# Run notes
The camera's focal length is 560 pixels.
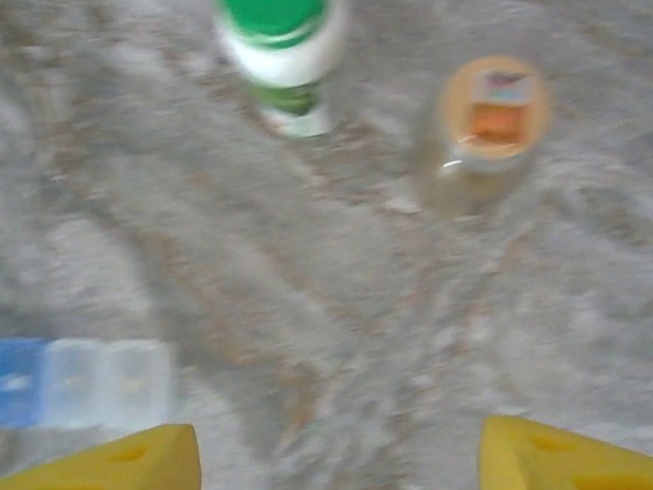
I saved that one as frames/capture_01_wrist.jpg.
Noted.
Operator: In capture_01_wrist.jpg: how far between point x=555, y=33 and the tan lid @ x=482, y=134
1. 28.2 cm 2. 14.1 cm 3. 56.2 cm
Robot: 2
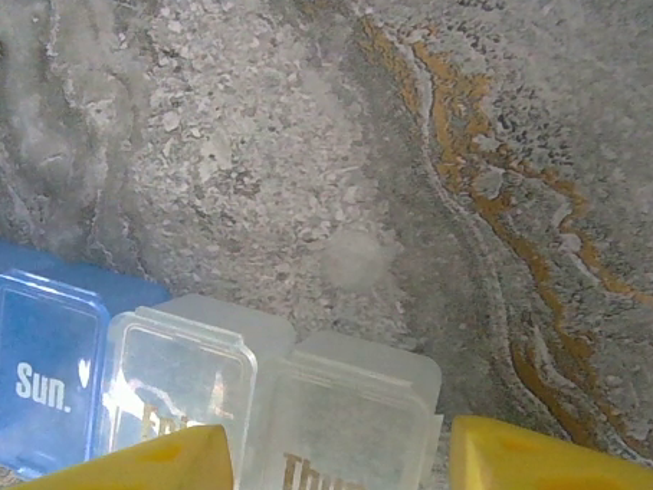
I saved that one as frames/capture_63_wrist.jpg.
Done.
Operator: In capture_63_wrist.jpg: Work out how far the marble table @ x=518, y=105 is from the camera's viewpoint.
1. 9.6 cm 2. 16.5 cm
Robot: 1
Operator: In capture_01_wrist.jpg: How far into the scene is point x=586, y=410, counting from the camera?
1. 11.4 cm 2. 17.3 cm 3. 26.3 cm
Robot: 3
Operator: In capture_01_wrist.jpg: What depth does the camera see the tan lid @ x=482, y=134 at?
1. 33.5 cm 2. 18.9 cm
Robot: 2
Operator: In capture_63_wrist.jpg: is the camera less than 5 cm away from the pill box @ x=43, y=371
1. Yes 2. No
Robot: 2
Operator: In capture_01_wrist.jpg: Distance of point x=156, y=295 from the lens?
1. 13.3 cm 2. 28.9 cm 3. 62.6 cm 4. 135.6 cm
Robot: 2
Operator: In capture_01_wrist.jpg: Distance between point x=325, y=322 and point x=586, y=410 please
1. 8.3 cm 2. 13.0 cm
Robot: 2
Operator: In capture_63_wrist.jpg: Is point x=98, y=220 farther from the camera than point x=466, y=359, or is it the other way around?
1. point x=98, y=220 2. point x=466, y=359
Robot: 1
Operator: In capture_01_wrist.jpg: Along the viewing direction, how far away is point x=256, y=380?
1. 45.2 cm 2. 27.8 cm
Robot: 2
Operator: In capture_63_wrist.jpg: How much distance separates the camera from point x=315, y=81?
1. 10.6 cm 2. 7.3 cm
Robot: 1
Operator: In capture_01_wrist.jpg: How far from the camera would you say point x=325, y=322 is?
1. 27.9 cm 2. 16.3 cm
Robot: 1
